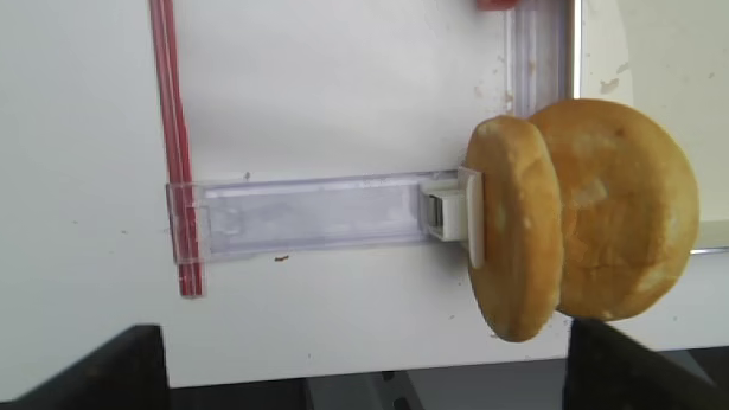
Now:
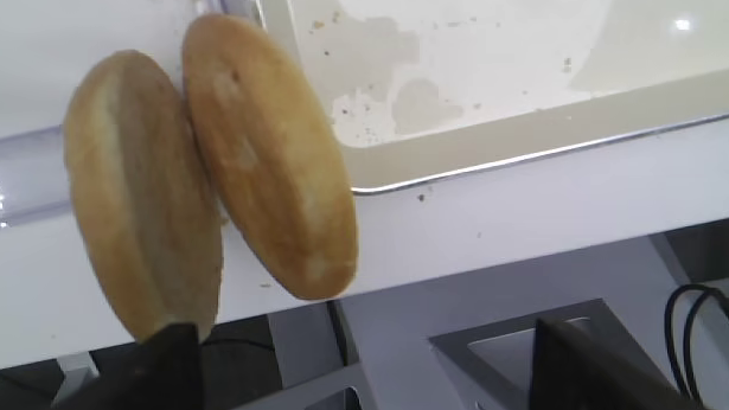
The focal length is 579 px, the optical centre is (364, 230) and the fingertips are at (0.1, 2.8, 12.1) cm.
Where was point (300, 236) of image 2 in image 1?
[652, 248]
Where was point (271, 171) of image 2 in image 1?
[629, 201]
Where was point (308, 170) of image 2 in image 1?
[677, 196]
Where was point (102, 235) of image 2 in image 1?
[544, 220]
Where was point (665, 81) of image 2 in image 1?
out of view
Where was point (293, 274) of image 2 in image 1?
[608, 290]
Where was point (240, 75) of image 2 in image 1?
[625, 131]
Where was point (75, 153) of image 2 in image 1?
[523, 160]
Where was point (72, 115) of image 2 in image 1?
[514, 138]
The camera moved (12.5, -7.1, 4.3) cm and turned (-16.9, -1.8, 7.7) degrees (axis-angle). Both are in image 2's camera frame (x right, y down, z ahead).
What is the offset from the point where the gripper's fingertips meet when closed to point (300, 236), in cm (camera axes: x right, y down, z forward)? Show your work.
Same point in image 1: (652, 248)
Lens distortion: small
Without the rotation = (652, 248) rotated by (16.9, 1.8, -7.7) degrees = (677, 29)
Shift in x = 677 - 300 = 377 px
Pixels from centre = 677 - 364 = 313 px
Depth = (focal length * move right - pixels from centre * move ahead) / shift = (579 * 12.5 - 313 * 4.3) / 377 = (7237.5 - 1345.9) / 377 = 5891.6 / 377 = 15.6 cm
Right of the camera = (x - centre x) * depth / focal length = (300 - 364) * 15.6 / 579 = -1.7 cm
Down from the camera = (y - centre y) * depth / focal length = (236 - 230) * 15.6 / 579 = 0.2 cm
Offset = (right, down, depth) - fingertips = (-1.7, 0.2, 15.6) - (0.1, 2.8, 12.1) = (-1.8, -2.6, 3.5) cm
If I closed now, would that point be between the fingertips? no
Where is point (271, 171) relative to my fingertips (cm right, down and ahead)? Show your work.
Same point in image 1: (629, 201)
Lens distortion: small
Without the rotation = (629, 201) rotated by (16.9, 1.8, -7.7) degrees = (652, -21)
Shift in x = 652 - 271 = 381 px
Pixels from centre = 652 - 364 = 288 px
Depth = (focal length * move right - pixels from centre * move ahead) / shift = (579 * 12.5 - 288 * 4.3) / 381 = (7237.5 - 1238.4) / 381 = 5999.1 / 381 = 15.7 cm
Right of the camera = (x - centre x) * depth / focal length = (271 - 364) * 15.7 / 579 = -2.5 cm
Down from the camera = (y - centre y) * depth / focal length = (171 - 230) * 15.7 / 579 = -1.6 cm
Offset = (right, down, depth) - fingertips = (-2.5, -1.6, 15.7) - (0.1, 2.8, 12.1) = (-2.6, -4.4, 3.6) cm
If I closed now, would that point be between the fingertips? no
